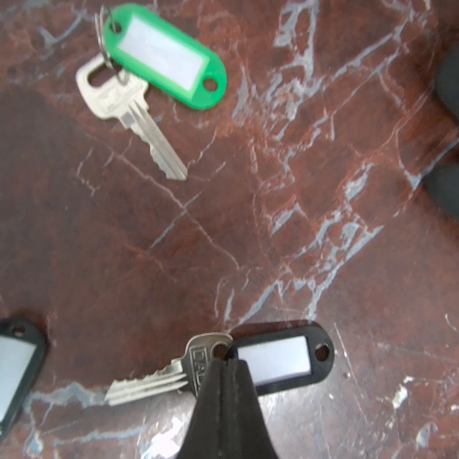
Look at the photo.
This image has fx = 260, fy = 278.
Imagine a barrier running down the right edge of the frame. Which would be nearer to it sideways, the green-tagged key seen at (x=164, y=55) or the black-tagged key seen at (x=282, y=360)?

the black-tagged key

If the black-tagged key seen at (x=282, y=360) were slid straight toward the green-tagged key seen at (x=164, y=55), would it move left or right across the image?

left

